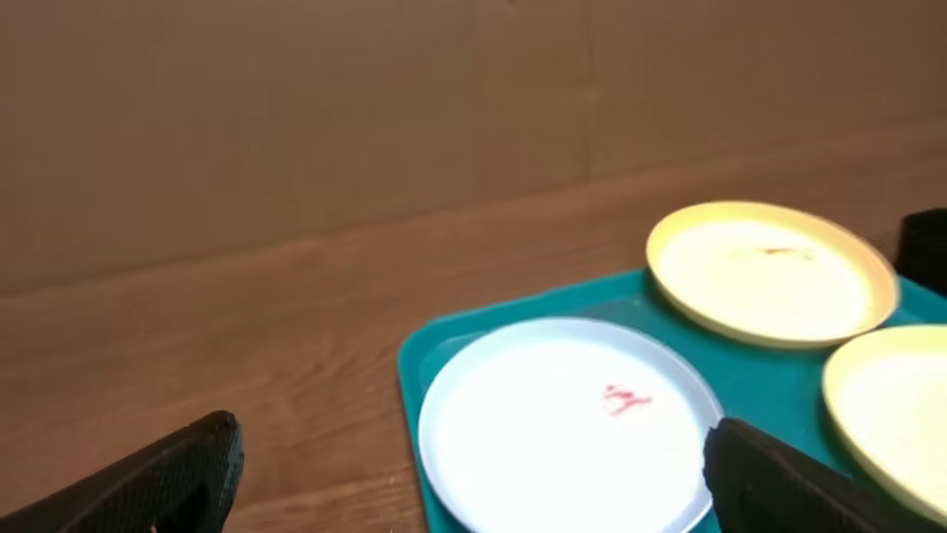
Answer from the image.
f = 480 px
What is the depth gap between the gripper fingertips and the blue-white plate at (570, 422), along the approach direction only (cm)? Leave out the unit. 17.1
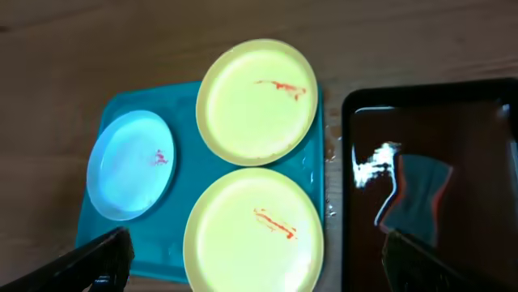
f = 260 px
What is the depth gap between the gripper fingertips and the plates at (252, 231), along the approach direction only (cm)? Leave out the unit. 19.3
